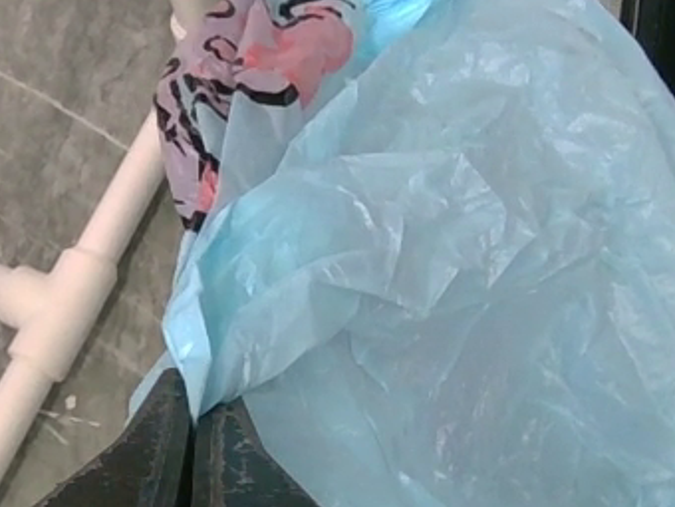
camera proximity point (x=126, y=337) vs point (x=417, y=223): point (x=417, y=223)
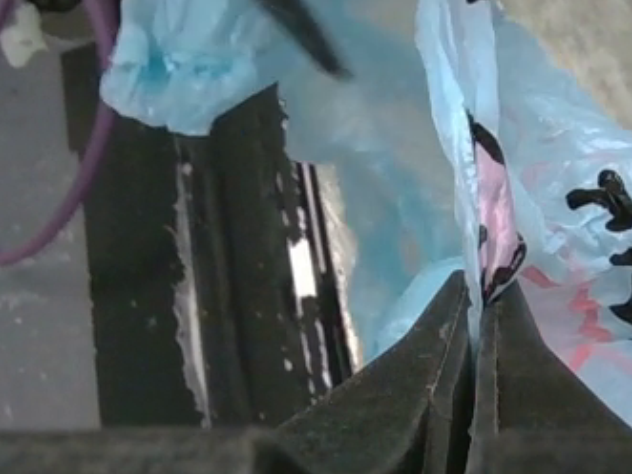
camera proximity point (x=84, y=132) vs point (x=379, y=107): point (x=379, y=107)
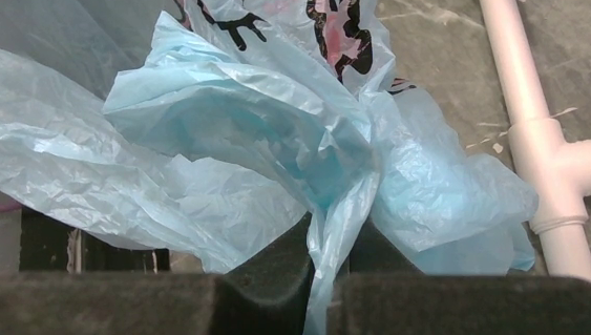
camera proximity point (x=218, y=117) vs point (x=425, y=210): point (x=218, y=117)
